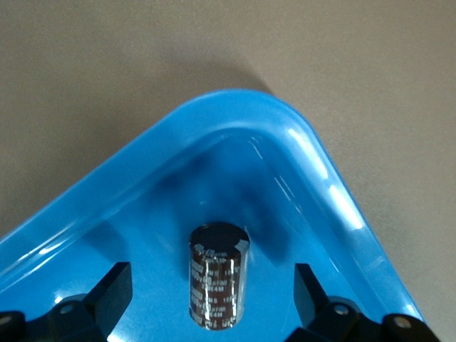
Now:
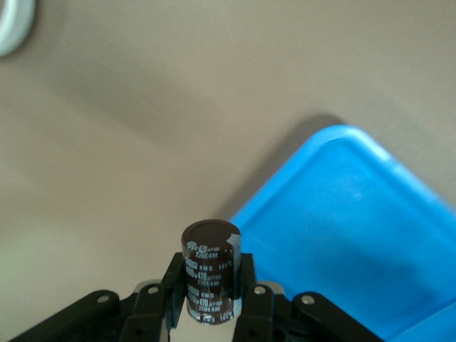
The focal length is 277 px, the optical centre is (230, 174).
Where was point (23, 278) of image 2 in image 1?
out of view
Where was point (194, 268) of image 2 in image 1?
moved
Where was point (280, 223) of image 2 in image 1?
hidden
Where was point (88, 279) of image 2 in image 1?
out of view
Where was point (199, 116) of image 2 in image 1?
out of view
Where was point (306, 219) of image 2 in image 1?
[156, 287]
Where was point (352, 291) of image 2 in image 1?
out of view
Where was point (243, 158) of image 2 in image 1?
[25, 126]
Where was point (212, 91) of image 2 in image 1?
out of view
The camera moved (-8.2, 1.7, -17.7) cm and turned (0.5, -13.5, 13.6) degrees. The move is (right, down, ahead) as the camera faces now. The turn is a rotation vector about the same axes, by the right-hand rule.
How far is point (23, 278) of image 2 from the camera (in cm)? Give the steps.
Match in image 1: out of view, so can't triangulate
Depth by eye ≈ 45.0 cm
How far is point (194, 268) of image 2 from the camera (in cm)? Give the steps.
Match in image 1: it moved, so can't triangulate
Depth by eye ≈ 12.8 cm
